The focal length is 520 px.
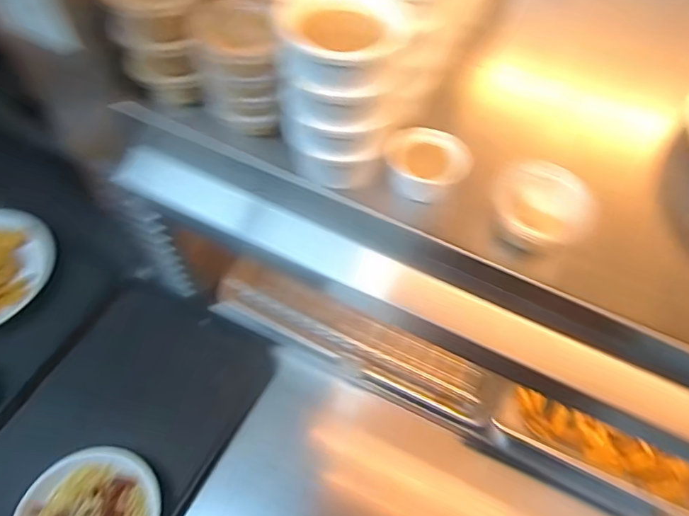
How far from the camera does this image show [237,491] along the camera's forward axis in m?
0.951

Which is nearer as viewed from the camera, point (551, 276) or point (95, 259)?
point (551, 276)

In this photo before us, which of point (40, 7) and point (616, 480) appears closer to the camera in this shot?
point (40, 7)

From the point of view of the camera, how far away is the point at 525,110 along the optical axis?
0.507 meters

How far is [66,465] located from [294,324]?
0.343 m

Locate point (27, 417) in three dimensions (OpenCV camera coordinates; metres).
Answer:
(-0.449, 0.229, 0.774)

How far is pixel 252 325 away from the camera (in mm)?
790

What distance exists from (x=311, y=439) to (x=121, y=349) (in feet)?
1.281

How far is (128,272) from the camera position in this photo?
860 mm

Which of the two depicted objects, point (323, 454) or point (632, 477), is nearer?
point (632, 477)

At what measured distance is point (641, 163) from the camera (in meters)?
0.477

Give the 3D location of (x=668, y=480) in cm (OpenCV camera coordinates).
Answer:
(43.9, 30.1, 67.2)

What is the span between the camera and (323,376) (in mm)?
993

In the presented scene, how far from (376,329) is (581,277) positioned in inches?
16.66

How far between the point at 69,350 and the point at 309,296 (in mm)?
364

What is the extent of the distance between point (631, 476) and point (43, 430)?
841 millimetres

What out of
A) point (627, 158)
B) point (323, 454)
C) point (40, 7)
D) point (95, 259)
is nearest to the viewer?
point (40, 7)

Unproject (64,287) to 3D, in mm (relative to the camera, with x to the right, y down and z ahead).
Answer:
(-434, 47, 845)

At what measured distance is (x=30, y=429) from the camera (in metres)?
0.774

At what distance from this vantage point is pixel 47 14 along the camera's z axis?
42.7 cm

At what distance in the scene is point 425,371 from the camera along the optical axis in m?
0.760

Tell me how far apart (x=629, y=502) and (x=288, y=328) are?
0.605 m

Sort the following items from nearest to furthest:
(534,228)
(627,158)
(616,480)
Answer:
1. (534,228)
2. (627,158)
3. (616,480)
